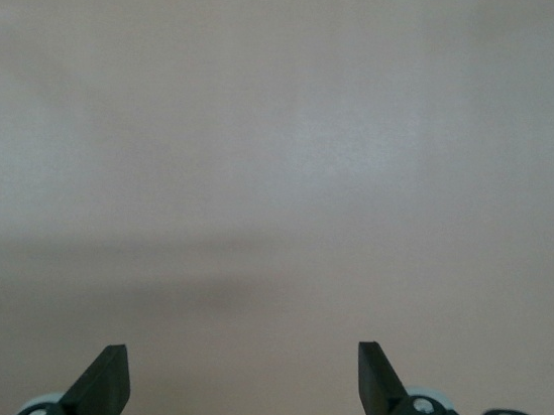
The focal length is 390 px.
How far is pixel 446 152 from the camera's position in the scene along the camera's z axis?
634 mm

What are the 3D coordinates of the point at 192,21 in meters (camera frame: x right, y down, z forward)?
(-0.137, -0.301, 0.625)

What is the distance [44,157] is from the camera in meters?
0.642

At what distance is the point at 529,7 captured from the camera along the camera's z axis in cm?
61.9

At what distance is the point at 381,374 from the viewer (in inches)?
4.85

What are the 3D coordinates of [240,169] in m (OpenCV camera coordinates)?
(-0.060, -0.062, 0.639)

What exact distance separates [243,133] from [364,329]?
15.09 inches

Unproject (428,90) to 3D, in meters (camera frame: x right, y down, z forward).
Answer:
(0.243, -0.189, 0.628)

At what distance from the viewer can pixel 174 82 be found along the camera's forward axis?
24.86 inches

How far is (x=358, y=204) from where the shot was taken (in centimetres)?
64.1

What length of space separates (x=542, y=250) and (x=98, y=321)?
0.751m

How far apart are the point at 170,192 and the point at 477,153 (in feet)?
1.661

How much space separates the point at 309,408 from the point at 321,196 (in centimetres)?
36.2

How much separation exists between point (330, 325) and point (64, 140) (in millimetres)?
541

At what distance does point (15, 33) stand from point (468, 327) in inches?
35.24

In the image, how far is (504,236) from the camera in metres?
0.642

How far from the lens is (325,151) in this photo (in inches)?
25.04

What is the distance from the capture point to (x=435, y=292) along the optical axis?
649 millimetres
